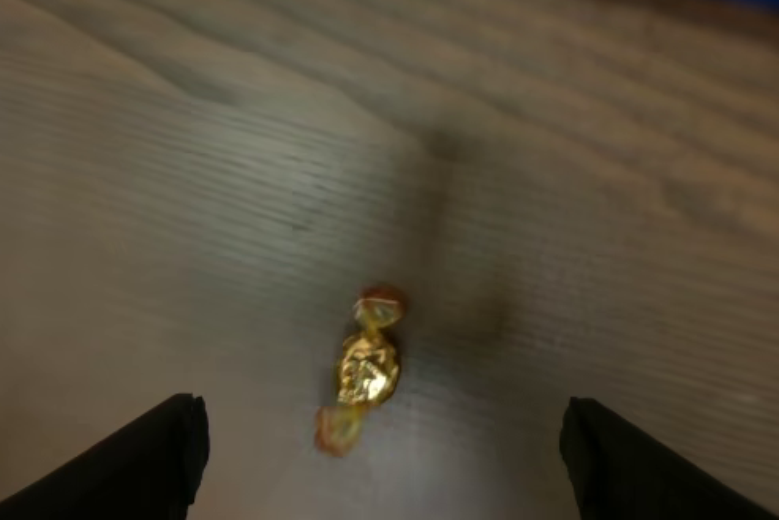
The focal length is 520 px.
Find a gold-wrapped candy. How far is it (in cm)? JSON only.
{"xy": [370, 362], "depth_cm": 17.4}
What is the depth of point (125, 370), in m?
0.191
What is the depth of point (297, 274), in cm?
18.7
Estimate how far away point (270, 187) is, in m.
0.186
